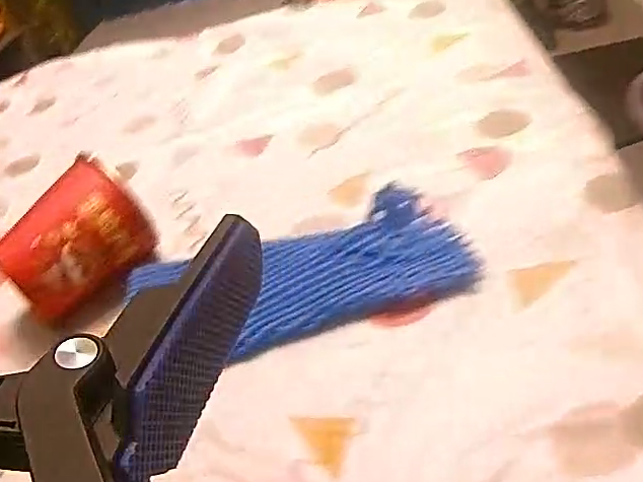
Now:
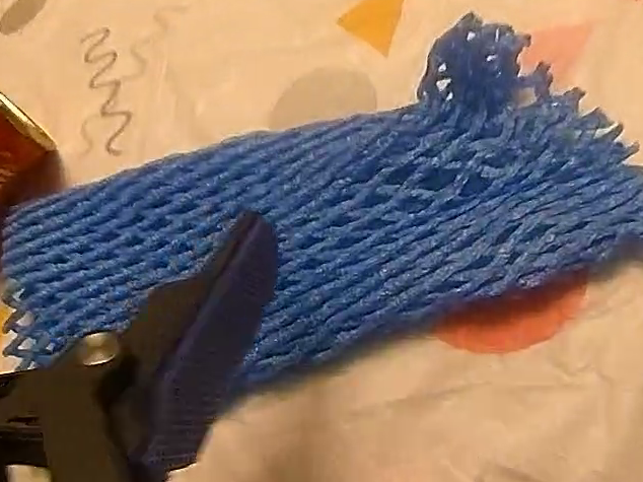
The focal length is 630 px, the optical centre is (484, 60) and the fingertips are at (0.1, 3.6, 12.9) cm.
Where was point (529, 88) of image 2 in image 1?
[422, 217]
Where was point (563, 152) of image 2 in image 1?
[432, 243]
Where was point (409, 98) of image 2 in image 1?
[360, 222]
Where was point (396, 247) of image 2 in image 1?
[345, 282]
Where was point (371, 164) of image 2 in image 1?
[337, 249]
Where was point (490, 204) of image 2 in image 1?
[394, 265]
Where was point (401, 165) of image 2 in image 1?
[351, 249]
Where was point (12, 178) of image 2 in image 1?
[136, 251]
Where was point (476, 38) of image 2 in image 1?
[396, 193]
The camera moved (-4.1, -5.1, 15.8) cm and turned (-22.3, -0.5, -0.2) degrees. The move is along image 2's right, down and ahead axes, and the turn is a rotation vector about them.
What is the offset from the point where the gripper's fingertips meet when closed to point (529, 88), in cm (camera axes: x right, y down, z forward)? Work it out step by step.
Same point in image 1: (422, 217)
Lens distortion: small
Without the rotation = (422, 217) rotated by (22.3, 0.5, 0.2) degrees = (429, -32)
Disparity in y = -32 - 88 = -120 px
Pixels from centre = -32 - 60 = -92 px
Depth = (focal length * move down - pixels from centre * move ahead) / disparity = (630 * (-5.1) - (-92) * 15.8) / (-120) = (-3213 - (-1453.6)) / (-120) = -1759.4 / (-120) = 14.7 cm
Right of the camera = (x - centre x) * depth / focal length = (529 - 484) * 14.7 / 630 = 1.1 cm
Down from the camera = (y - centre y) * depth / focal length = (88 - 60) * 14.7 / 630 = 0.7 cm
Offset = (right, down, depth) - fingertips = (1.1, 0.7, 14.7) - (0.1, 3.6, 12.9) = (1.0, -2.9, 1.8) cm
Between the fingers? no
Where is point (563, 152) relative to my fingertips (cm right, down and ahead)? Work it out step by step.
Same point in image 1: (432, 243)
Lens distortion: small
Without the rotation = (432, 243) rotated by (22.3, 0.5, 0.2) degrees = (439, -8)
Disparity in y = -8 - 152 = -160 px
Pixels from centre = -8 - 60 = -68 px
Depth = (focal length * move down - pixels from centre * move ahead) / disparity = (630 * (-5.1) - (-68) * 15.8) / (-160) = (-3213 - (-1074.4)) / (-160) = -2138.6 / (-160) = 13.4 cm
Right of the camera = (x - centre x) * depth / focal length = (563 - 484) * 13.4 / 630 = 1.7 cm
Down from the camera = (y - centre y) * depth / focal length = (152 - 60) * 13.4 / 630 = 2.0 cm
Offset = (right, down, depth) - fingertips = (1.7, 2.0, 13.4) - (0.1, 3.6, 12.9) = (1.6, -1.6, 0.5) cm
Between the fingers? maybe
